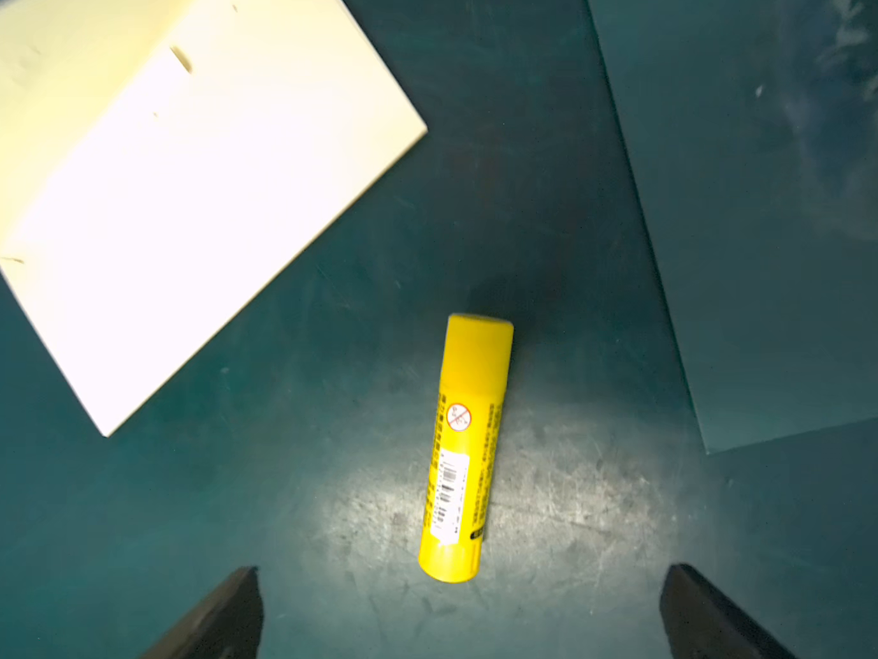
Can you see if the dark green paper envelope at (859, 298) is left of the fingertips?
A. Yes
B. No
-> B
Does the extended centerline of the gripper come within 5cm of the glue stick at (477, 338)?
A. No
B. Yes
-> B
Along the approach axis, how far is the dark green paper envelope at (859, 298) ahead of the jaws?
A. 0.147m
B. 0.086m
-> B
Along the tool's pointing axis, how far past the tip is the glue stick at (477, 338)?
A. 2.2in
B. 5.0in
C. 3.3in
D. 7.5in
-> C
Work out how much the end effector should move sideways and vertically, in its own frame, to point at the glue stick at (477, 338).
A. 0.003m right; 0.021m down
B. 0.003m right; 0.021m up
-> B
